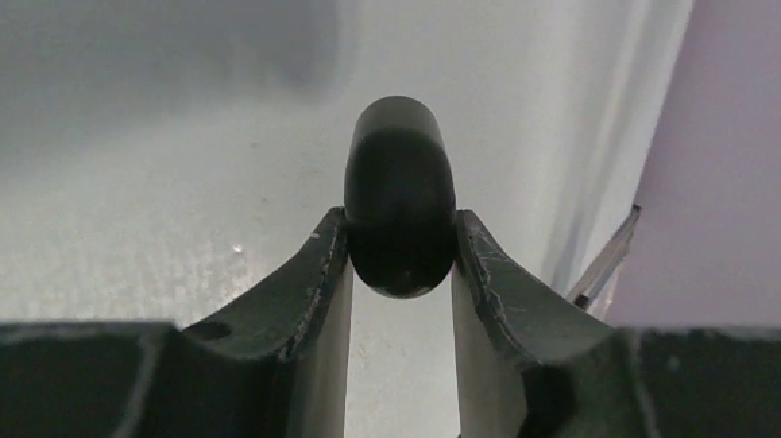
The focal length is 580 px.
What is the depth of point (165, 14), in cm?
12.3
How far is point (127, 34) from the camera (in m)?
0.12
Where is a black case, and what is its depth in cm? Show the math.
Location: (399, 162)
Opposite edges: (344, 197), (455, 197)
Apparent span = 455 − 344 = 111 px
Real span ≈ 2.4 cm
Depth = focal length × real span / apparent span = 580 × 2.4 / 111 = 12.5 cm
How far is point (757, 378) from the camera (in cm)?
3.2
